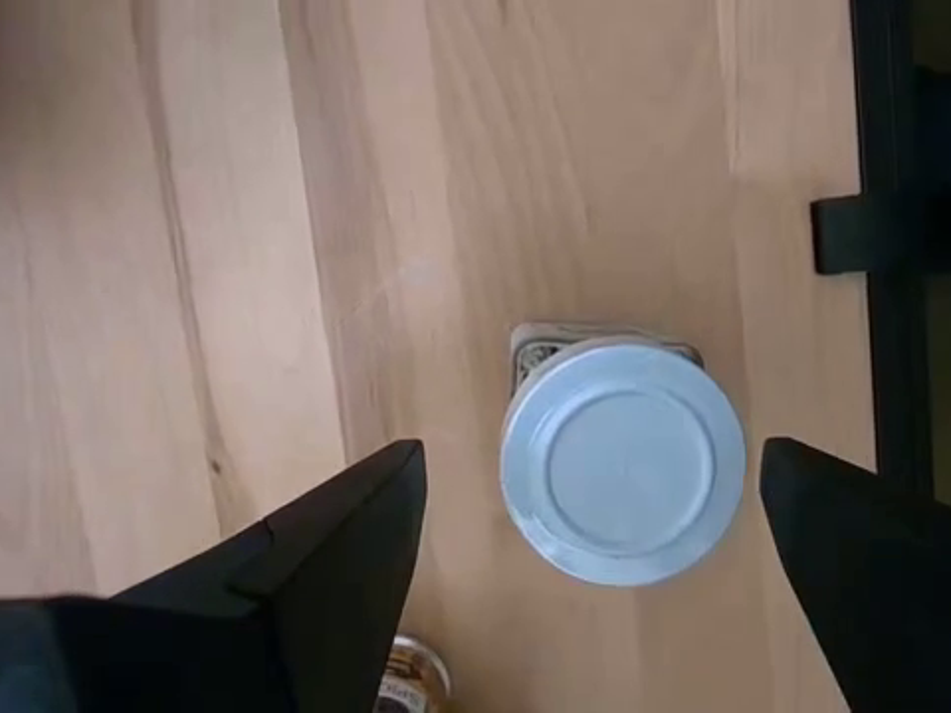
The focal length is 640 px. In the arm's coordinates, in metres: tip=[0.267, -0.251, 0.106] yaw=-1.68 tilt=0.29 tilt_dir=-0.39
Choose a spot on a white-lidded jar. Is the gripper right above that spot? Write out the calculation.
White-lidded jar: pixel (625, 460)
Spot straight below the gripper: (580, 467)
Gap right in the image ≈ 0.008 m
Gap up in the image ≈ 0.002 m
Image right, in the arm's axes = (cos(yaw), sin(yaw)) = (cos(-1.68), sin(-1.68)) = (-0.109, -0.994)
Image up, in the arm's axes = (-sin(yaw), cos(yaw)) = (0.994, -0.109)
Move = gap right · image right + gap up · image up = 0.008 · (-0.109, -0.994) + 0.002 · (0.994, -0.109) = (0.001, -0.008) m
New position = tip + move = (0.267, -0.251) + (0.001, -0.008) = (0.268, -0.259) m
Length of the move = √(0.001² + (-0.008)²) = 0.008 m
Lined up (within 0.02 m)? 0.008 < 0.02, so yes
